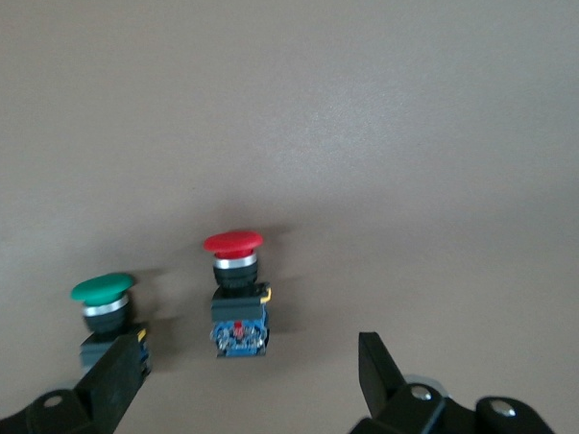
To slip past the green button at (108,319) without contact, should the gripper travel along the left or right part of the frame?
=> right
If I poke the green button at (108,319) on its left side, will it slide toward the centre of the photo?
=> yes
